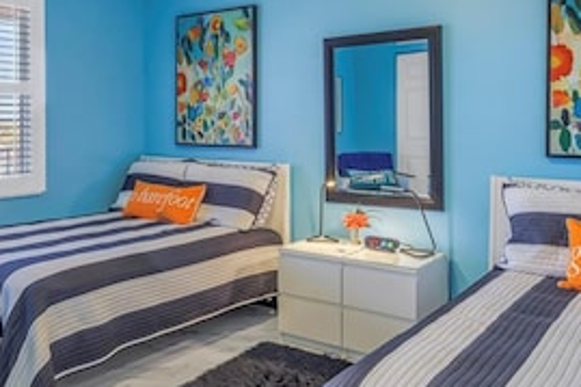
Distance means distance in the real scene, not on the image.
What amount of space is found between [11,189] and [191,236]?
4.22 ft

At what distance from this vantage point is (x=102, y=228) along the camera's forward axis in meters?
3.77

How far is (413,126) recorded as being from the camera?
3.71 m

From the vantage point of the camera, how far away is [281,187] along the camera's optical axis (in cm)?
420

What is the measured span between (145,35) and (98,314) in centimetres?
273

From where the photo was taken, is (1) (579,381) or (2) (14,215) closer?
(1) (579,381)

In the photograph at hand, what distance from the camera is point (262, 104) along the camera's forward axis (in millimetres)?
4320

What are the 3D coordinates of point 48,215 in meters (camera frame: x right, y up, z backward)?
(-1.66, -0.15, -4.23)

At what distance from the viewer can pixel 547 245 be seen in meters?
2.98

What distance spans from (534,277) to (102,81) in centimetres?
314

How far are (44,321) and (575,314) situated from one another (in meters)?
1.96

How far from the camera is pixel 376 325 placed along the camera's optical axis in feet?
11.1

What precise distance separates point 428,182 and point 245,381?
1491mm

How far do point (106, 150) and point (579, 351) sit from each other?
351 centimetres

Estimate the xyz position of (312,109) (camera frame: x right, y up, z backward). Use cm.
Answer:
(12, 54, -410)

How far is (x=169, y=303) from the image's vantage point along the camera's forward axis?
3.18m

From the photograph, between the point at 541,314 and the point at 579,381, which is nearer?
the point at 579,381

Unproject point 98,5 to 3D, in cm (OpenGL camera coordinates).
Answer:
(-140, 136, -447)

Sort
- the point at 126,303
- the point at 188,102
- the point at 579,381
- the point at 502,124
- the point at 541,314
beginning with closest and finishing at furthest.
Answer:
the point at 579,381, the point at 541,314, the point at 126,303, the point at 502,124, the point at 188,102

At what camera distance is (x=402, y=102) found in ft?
12.2

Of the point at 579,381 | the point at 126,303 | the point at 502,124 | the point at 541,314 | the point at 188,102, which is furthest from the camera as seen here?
the point at 188,102

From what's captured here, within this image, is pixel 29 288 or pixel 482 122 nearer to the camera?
pixel 29 288

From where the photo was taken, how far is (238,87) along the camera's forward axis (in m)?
4.36
